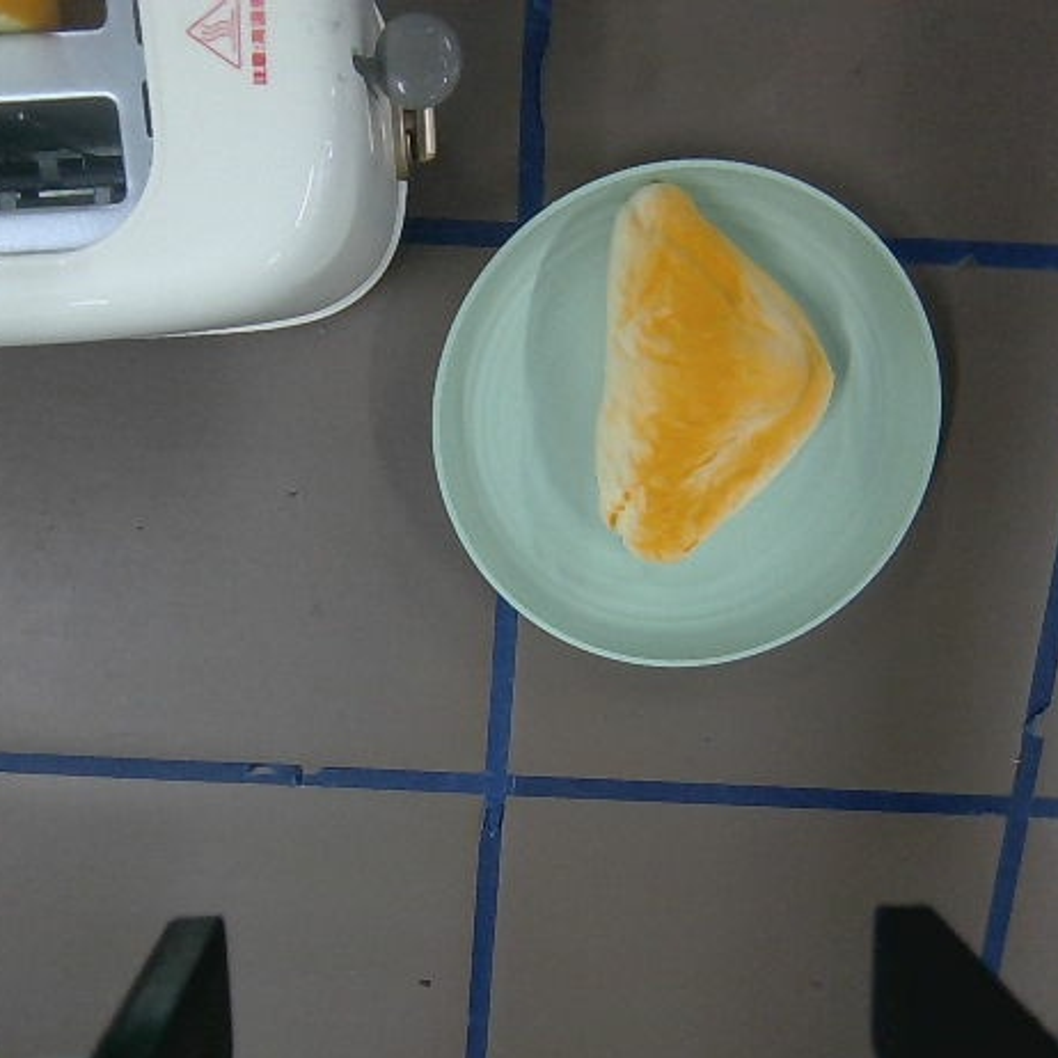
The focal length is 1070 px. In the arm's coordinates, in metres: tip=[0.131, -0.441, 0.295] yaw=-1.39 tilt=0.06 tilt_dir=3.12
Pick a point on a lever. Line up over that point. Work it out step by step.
Lever: pixel (415, 60)
Spot straight below the gripper: (503, 573)
Error right in the picture ≈ -0.023 m
Error up in the picture ≈ 0.165 m
Picture right, in the arm's axes = (cos(yaw), sin(yaw)) = (cos(-1.39), sin(-1.39)) = (0.180, -0.984)
Picture up, in the arm's axes = (-sin(yaw), cos(yaw)) = (0.984, 0.180)
Move = error right × picture right + error up × picture up = -0.023 × (0.180, -0.984) + 0.165 × (0.984, 0.180) = (0.158, 0.052) m
New position = tip + move = (0.131, -0.441) + (0.158, 0.052) = (0.289, -0.389) m
Length of the move = √(0.158² + 0.052²) = 0.166 m
Lined up already (within 0.02 m)? 0.166 ≥ 0.02, so no
